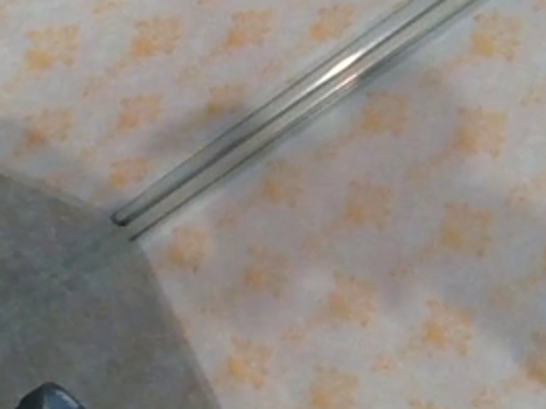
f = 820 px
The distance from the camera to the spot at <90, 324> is 63.6 cm.
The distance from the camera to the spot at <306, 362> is 81.0 cm.
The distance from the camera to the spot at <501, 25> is 82.7 cm.
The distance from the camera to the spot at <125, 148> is 79.8 cm.
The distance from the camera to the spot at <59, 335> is 57.8 cm.
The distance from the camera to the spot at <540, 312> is 75.1 cm.
